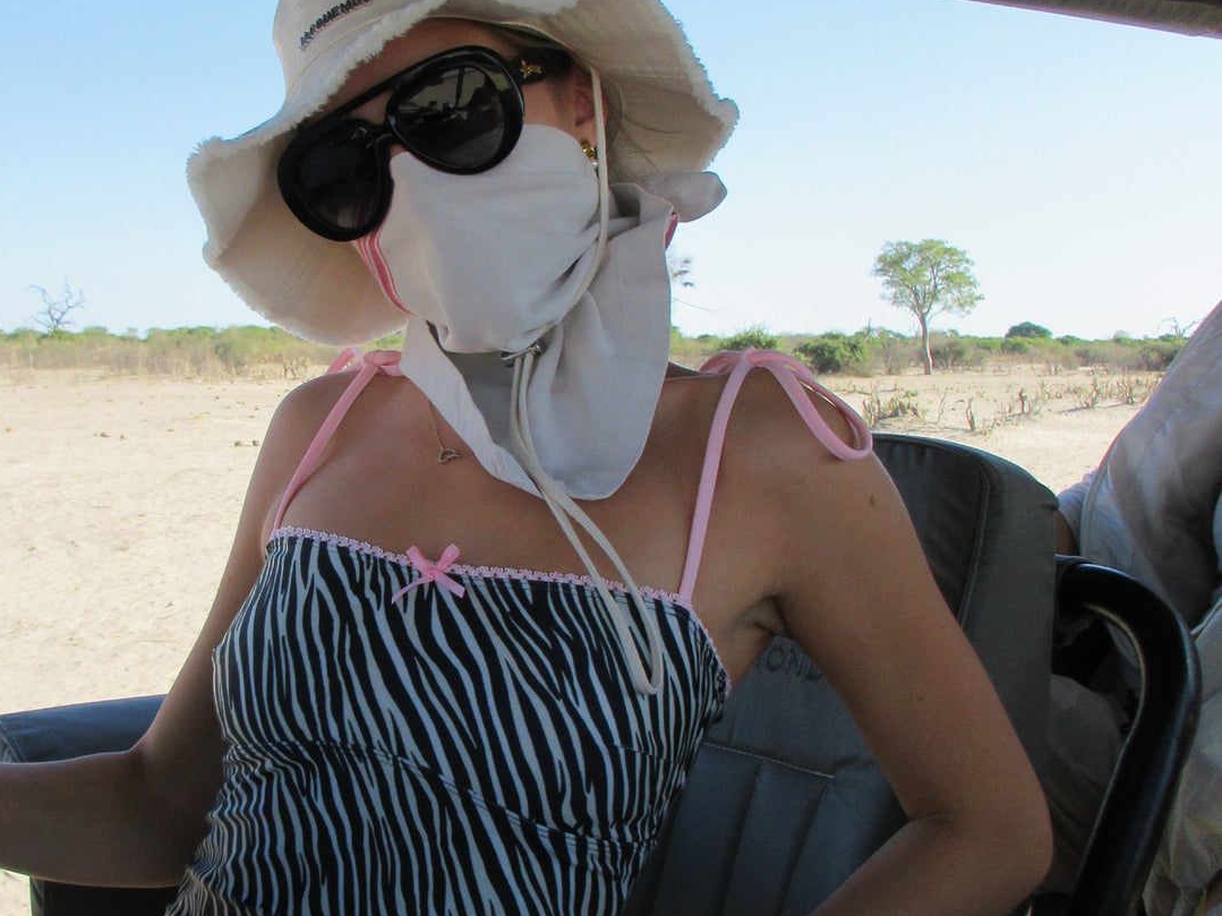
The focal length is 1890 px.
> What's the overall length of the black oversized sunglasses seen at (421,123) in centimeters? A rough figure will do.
15 centimetres or so.
